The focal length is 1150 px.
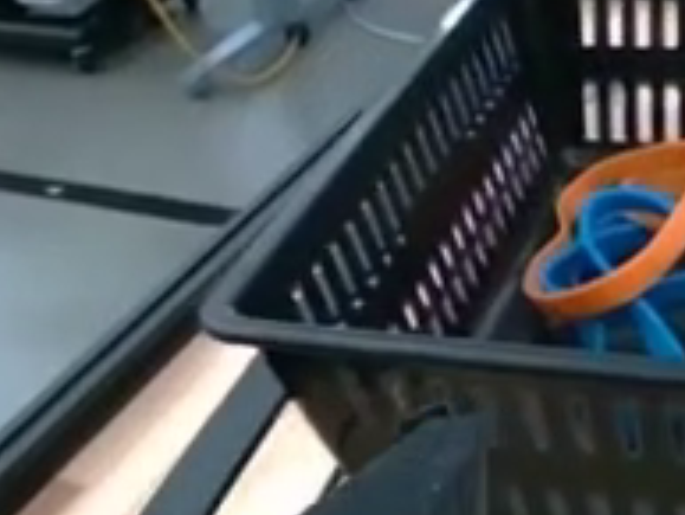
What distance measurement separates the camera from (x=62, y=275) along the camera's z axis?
2.277 metres

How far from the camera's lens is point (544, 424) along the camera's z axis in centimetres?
17.4

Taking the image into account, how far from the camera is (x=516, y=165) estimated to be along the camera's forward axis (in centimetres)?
27.1

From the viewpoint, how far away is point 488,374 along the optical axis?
17.1 centimetres

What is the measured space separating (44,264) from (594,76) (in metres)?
2.124

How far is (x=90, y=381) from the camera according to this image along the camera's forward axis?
1.642ft

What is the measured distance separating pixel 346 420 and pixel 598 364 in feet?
0.165

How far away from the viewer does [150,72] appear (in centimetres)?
301.6

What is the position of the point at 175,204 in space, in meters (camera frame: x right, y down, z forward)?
(-0.319, -0.106, 2.412)

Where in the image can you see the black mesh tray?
[488,207]

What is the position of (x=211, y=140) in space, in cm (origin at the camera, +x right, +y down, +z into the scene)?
(-27.5, -25.8, 264.6)

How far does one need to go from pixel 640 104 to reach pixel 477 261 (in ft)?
0.215

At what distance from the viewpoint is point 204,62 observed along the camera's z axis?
2939mm

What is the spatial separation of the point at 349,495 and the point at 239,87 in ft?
9.237

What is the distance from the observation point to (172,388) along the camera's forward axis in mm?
505
